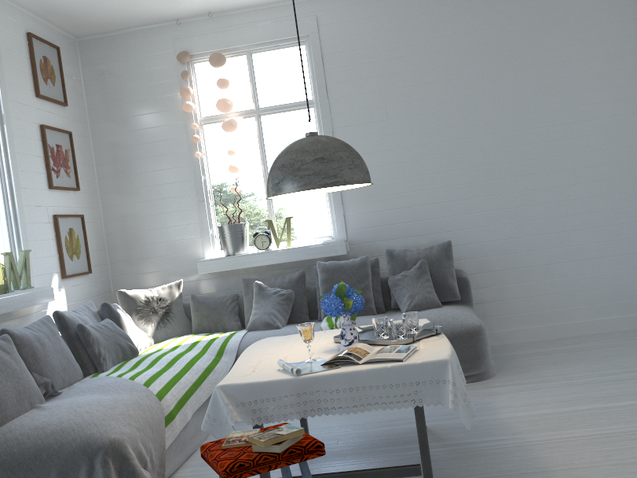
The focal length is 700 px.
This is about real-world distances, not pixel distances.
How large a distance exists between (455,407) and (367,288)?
3328 mm

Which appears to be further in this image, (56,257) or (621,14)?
(621,14)

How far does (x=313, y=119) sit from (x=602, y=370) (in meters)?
3.60

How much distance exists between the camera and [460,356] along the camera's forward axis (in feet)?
18.2

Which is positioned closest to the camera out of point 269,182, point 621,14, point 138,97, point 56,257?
point 269,182

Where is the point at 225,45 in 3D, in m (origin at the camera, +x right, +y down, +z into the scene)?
(-0.95, -1.97, 7.07)

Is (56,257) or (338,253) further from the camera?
(338,253)

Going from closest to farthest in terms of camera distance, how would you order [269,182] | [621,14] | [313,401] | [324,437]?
[313,401], [269,182], [324,437], [621,14]

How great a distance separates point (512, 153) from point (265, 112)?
250 centimetres

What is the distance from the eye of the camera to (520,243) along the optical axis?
6.83 meters

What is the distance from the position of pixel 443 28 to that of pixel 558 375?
3498 millimetres

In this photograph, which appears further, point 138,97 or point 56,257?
point 138,97

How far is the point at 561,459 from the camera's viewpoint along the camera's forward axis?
3.69 metres

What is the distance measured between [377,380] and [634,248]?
452cm

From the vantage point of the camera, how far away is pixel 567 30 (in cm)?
672

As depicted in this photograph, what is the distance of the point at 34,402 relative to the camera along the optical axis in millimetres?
4236

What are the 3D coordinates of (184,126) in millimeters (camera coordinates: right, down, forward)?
(-1373, -1159, 7153)

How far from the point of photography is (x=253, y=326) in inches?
247

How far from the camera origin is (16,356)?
429cm

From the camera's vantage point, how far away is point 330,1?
22.8 feet

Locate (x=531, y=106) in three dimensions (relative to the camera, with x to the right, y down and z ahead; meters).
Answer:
(2.07, -1.29, 6.77)

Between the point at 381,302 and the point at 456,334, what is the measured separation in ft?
3.48

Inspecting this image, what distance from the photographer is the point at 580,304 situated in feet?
22.3
